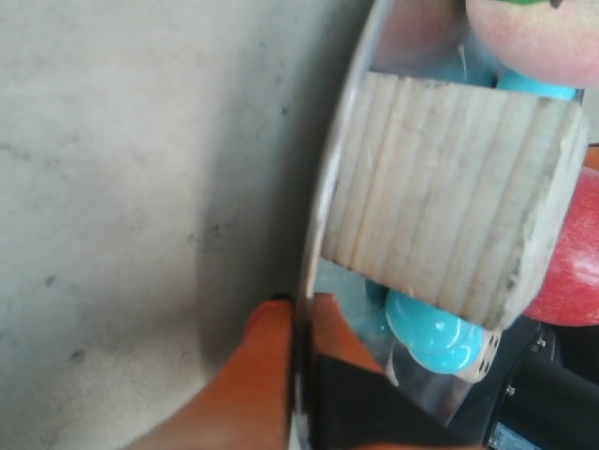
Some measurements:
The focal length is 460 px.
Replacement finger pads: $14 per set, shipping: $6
depth from camera for the point at (333, 391)
Roughly is fine.
Answer:
Roughly 74 mm.
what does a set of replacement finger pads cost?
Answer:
A set of replacement finger pads costs $14.
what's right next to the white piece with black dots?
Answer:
A shiny blue ball.
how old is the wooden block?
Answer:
Can't tell from the photo.
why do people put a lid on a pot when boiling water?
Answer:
The lid keeps heat in, so the water boils sooner.
What distance separates the point at (166, 296) from the camera? Roughly is fine.
Answer:
Roughly 97 mm.
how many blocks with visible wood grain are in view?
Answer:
There is one block with visible wood grain.
Say how far the wooden cube at (449, 197) is from the point at (577, 110). Roughly is fine.
Answer:
Roughly 28 mm.
Does the wooden cube at (449, 197) fall at a range of less than 200 mm from the camera?
Answer:
Yes.
